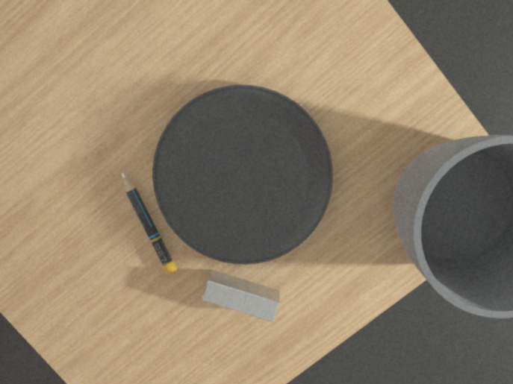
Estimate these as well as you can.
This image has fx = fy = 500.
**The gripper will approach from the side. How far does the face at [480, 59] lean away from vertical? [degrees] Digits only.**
90

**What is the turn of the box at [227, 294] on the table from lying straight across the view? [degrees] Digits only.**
17

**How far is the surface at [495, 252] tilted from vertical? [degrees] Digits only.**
10

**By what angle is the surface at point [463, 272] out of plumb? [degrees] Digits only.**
8

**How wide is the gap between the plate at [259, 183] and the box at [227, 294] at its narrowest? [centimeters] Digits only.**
1.2

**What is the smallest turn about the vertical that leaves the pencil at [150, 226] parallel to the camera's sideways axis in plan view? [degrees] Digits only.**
65

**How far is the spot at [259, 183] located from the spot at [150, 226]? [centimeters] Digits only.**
9.9

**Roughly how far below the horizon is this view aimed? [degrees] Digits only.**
82

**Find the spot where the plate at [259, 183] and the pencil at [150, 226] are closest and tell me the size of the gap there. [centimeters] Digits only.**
1.3

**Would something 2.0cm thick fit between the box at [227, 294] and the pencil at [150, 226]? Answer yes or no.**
yes

